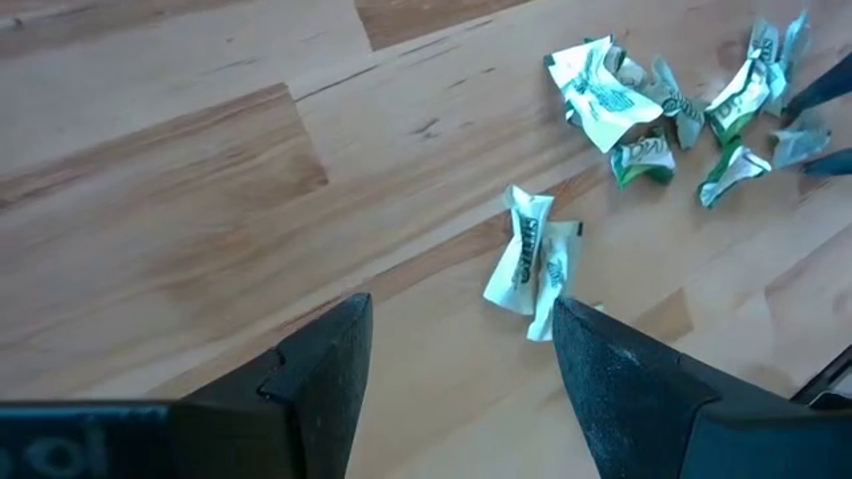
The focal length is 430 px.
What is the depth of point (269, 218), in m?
0.171
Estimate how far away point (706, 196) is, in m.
0.256
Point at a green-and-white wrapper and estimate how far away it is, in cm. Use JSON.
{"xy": [510, 290], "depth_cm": 20.9}
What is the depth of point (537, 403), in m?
0.228
